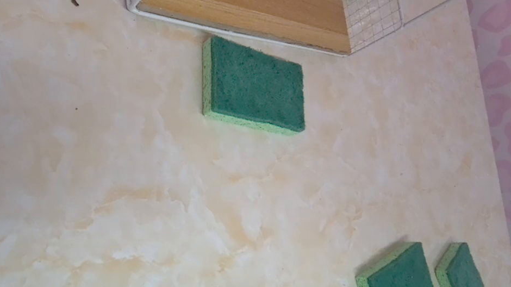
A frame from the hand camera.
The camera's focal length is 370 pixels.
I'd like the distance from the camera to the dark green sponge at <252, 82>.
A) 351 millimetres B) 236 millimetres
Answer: A) 351 millimetres
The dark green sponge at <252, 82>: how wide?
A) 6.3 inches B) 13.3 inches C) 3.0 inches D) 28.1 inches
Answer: C) 3.0 inches
